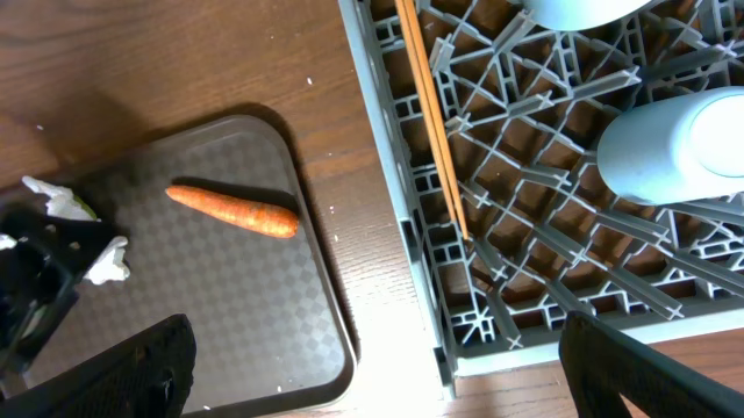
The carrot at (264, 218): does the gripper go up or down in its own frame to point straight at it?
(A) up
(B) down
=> B
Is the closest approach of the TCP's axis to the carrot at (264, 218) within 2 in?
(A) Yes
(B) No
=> B
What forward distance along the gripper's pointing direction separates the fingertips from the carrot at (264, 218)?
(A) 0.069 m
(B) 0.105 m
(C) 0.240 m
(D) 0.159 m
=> C
